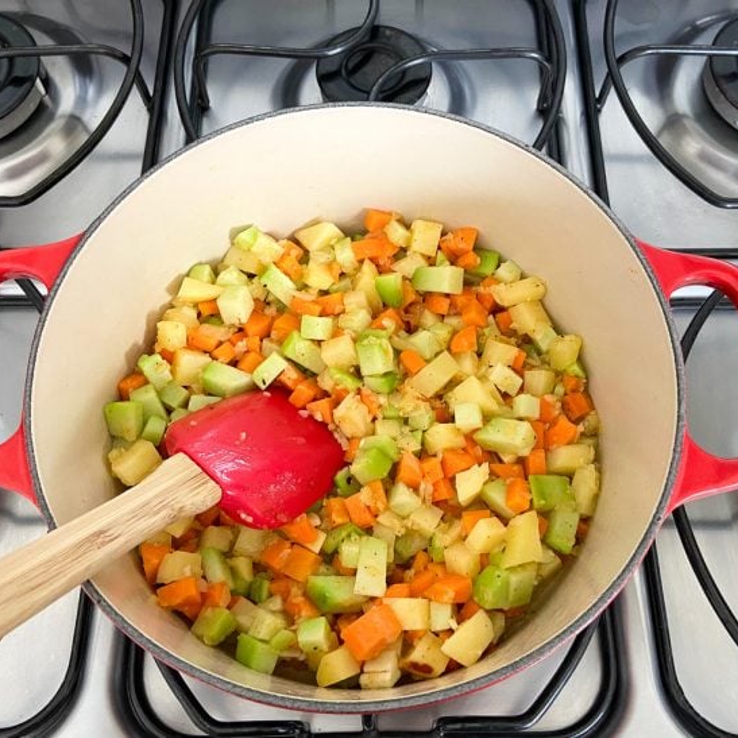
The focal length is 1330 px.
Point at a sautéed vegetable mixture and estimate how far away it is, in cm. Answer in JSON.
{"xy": [404, 432], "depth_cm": 59.1}
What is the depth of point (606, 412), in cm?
59.6
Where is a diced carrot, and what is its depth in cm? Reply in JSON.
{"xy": [371, 633], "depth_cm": 54.4}
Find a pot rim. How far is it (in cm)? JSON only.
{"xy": [439, 691], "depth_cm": 49.0}
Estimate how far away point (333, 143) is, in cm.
60.3
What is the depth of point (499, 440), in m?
0.582
